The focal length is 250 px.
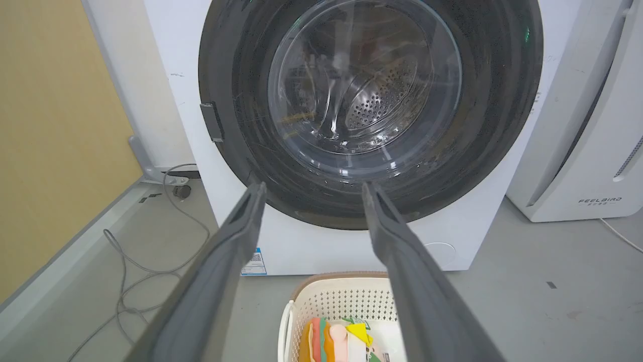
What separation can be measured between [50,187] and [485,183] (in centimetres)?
111.1

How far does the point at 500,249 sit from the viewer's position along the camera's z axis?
0.707 meters

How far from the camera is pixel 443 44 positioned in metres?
0.358

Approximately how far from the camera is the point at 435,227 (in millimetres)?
538

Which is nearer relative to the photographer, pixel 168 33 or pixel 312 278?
pixel 168 33

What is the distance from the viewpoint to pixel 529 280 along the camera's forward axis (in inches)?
24.39

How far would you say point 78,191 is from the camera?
29.47 inches

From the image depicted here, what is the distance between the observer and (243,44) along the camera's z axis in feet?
1.078

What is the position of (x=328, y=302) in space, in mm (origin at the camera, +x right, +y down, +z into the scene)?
(21, 277, 529)

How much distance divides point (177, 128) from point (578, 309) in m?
1.372

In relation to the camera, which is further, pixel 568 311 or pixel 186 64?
pixel 568 311

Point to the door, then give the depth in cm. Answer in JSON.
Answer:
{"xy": [493, 100], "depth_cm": 35.4}

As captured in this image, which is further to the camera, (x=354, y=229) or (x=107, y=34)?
(x=107, y=34)

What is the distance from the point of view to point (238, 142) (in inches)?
15.75

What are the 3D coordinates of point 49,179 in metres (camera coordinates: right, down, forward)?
(-0.769, 0.011, 0.660)

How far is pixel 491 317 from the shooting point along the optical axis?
0.553m

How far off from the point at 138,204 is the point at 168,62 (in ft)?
2.887

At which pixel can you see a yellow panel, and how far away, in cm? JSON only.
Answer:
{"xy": [55, 125], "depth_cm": 66.7}

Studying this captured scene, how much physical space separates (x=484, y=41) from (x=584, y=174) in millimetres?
634
